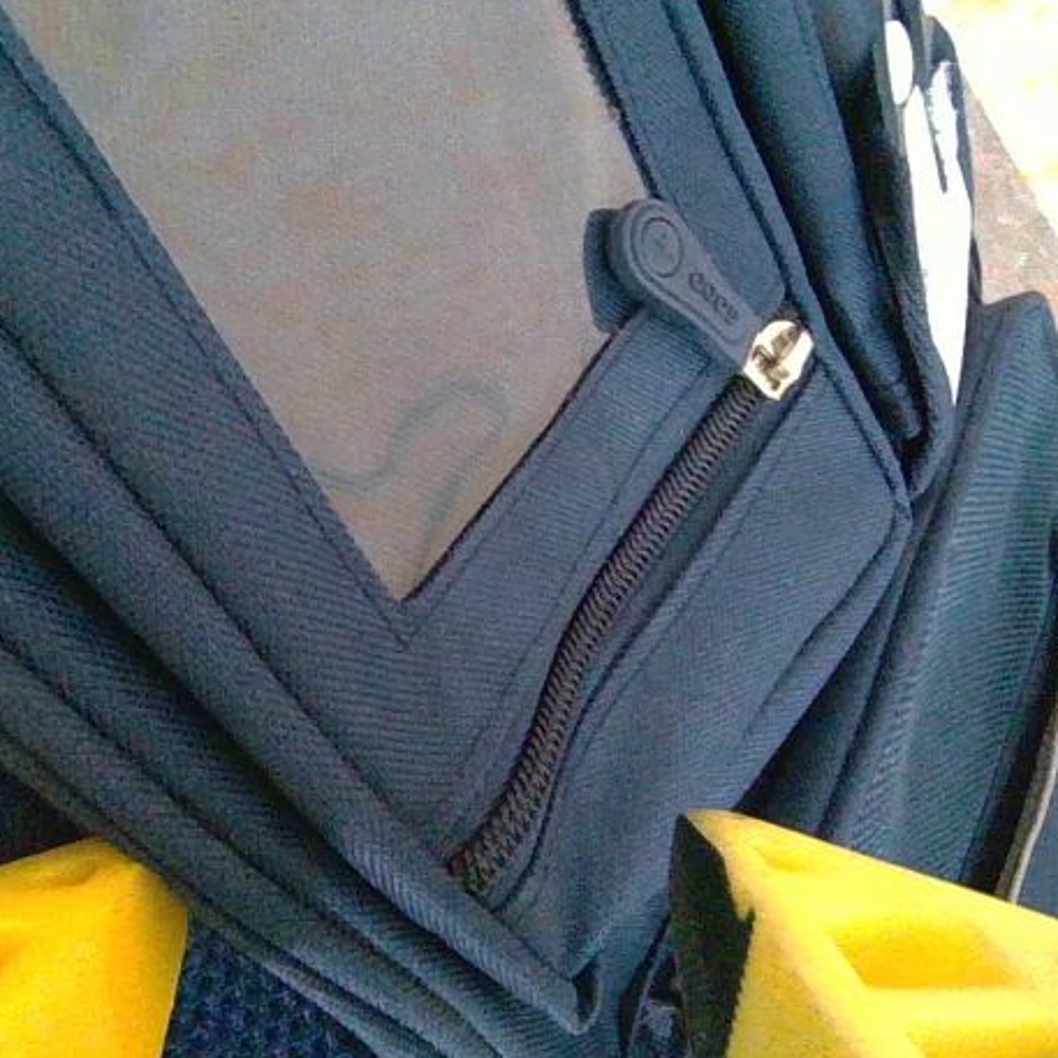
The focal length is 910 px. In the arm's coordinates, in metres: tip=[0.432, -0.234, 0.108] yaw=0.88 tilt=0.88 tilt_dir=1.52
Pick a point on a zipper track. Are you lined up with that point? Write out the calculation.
Zipper track: pixel (478, 864)
Going straight down, the gripper lands at: (428, 862)
Gap right in the picture ≈ 0.012 m
Gap up in the picture ≈ -0.004 m
Picture right, in the arm's axes = (cos(yaw), sin(yaw)) = (cos(0.88), sin(0.88)) = (0.637, 0.771)
Picture up, in the arm's axes = (-sin(yaw), cos(yaw)) = (-0.771, 0.637)
Move = gap right × picture right + gap up × picture up = 0.012 × (0.637, 0.771) + (-0.004) × (-0.771, 0.637) = (0.011, 0.007) m
Target = tip + move = (0.432, -0.234) + (0.011, 0.007) = (0.443, -0.227) m
Distance to move = √(0.011² + 0.007²) = 0.013 m
Lined up (within 0.02 m)? 0.013 < 0.02, so yes
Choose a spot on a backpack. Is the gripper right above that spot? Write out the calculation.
Backpack: pixel (35, 586)
Going straight down, the gripper lands at: (428, 862)
Gap right in the picture ≈ -0.037 m
Gap up in the picture ≈ 0.030 m
Picture right, in the arm's axes = (cos(yaw), sin(yaw)) = (cos(0.88), sin(0.88)) = (0.637, 0.771)
Picture up, in the arm's axes = (-sin(yaw), cos(yaw)) = (-0.771, 0.637)
Move = gap right × picture right + gap up × picture up = -0.037 × (0.637, 0.771) + 0.030 × (-0.771, 0.637) = (-0.047, -0.009) m
Target = tip + move = (0.432, -0.234) + (-0.047, -0.009) = (0.385, -0.243) m
Distance to move = √((-0.047)² + (-0.009)²) = 0.048 m
Lined up (within 0.02 m)? 0.048 ≥ 0.02, so no
